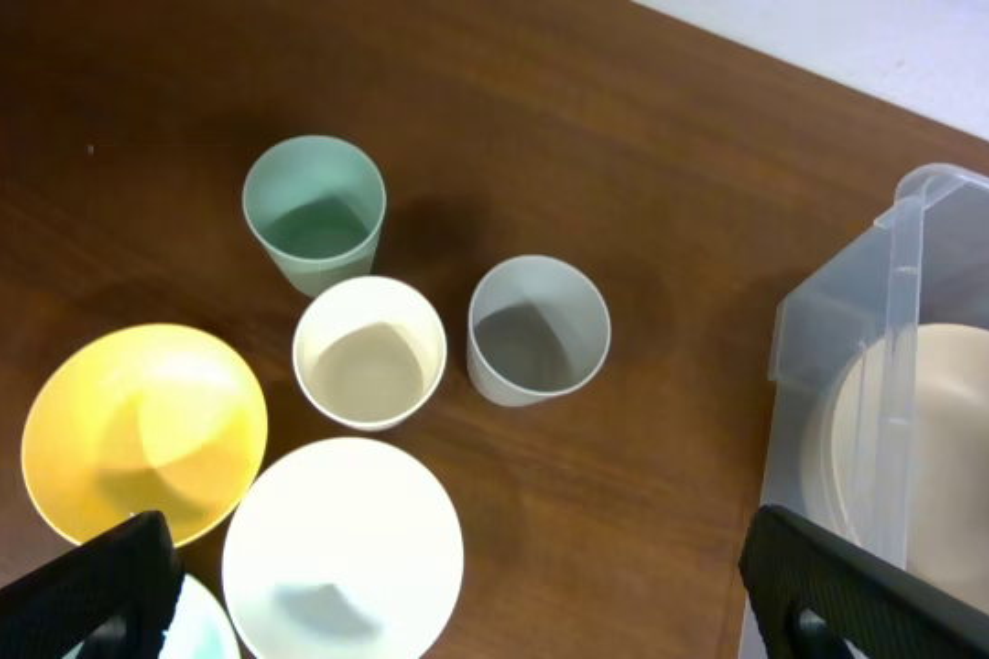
**Question:** Determine whether the cup seen at (x=541, y=321) is within 30 inches of the end-effector fingertips. Return a boolean.
**Answer:** true

**Question:** distance camera the container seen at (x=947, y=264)
Answer in inches. Roughly is fine. Spell it out.
**Answer:** fourteen inches

**Question:** left/right distance from the fingertips to the container
Answer in inches. Roughly is fine. Spell it out.
**Answer:** right: twelve inches

